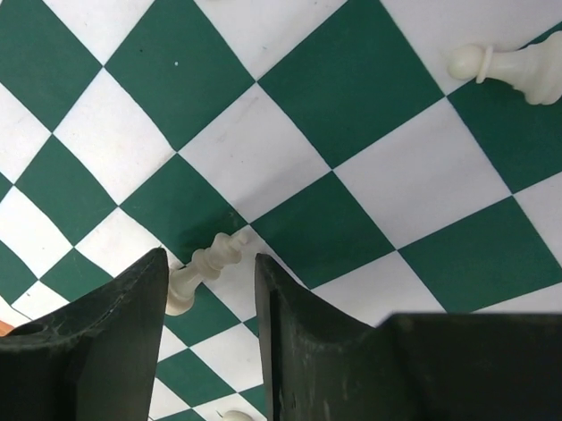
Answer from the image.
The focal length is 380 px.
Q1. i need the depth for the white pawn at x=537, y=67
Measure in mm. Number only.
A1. 85

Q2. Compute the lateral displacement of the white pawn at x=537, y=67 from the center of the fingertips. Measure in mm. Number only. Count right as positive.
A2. 76

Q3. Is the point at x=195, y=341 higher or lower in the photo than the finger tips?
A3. lower

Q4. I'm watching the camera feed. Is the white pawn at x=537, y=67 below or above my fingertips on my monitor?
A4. above

